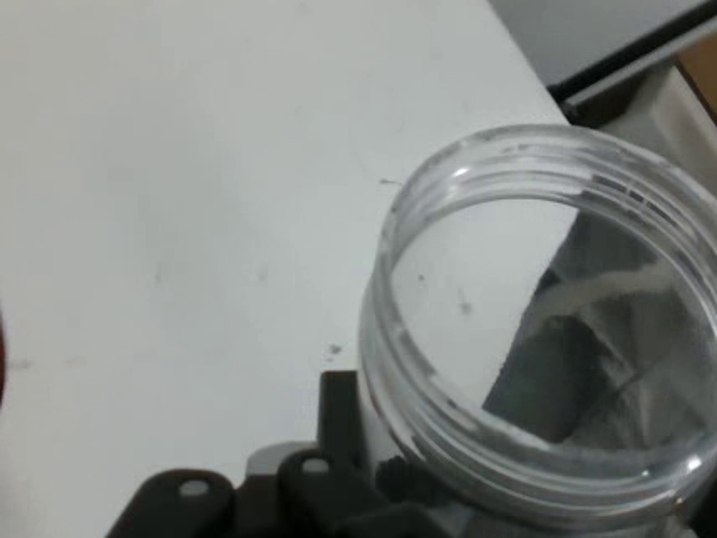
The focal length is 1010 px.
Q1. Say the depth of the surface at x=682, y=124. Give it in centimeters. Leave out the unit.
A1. 128.5

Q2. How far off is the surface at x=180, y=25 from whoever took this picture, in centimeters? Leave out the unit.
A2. 57.9

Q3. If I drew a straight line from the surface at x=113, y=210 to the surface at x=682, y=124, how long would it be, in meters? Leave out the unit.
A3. 0.957

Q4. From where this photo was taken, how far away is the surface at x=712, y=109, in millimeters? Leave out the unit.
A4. 1356

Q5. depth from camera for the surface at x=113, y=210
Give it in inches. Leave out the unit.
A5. 19.7

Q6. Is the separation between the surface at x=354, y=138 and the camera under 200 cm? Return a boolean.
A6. true

